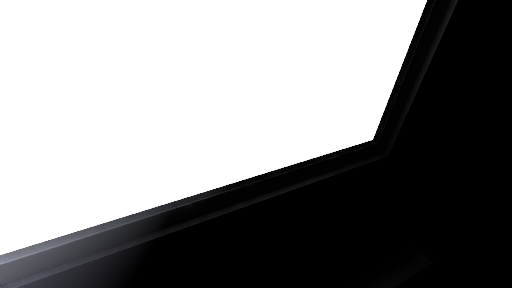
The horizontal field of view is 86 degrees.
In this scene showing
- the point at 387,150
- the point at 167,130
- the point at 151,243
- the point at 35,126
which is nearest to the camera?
the point at 35,126

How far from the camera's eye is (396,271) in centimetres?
116.5

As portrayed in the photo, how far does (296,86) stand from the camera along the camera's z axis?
0.406 metres

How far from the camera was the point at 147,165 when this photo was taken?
1.191ft

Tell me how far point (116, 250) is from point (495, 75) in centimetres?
85.1

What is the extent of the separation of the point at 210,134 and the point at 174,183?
9.2cm

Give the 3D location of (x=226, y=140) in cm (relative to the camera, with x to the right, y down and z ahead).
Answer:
(-4.3, -0.5, 40.2)

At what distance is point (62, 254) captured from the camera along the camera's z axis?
36.3cm

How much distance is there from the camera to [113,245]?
1.298ft

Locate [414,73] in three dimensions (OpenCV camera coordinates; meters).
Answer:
(0.289, -0.128, 0.501)

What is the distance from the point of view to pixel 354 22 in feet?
1.277

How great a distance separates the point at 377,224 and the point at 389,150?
1.089 ft

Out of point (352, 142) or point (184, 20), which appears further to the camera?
point (352, 142)

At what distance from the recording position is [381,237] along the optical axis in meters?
0.926

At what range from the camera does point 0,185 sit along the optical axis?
0.292 meters

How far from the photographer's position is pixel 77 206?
349mm

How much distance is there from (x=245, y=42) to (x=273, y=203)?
0.970ft

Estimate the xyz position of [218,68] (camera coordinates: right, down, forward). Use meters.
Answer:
(-0.045, -0.091, 0.332)

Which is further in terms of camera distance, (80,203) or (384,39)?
(384,39)

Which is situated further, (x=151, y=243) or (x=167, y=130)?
(x=151, y=243)

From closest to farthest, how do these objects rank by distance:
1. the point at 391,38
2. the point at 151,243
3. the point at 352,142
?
1. the point at 151,243
2. the point at 391,38
3. the point at 352,142

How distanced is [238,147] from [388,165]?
40.5 centimetres

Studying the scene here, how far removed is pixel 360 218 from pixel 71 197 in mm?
666
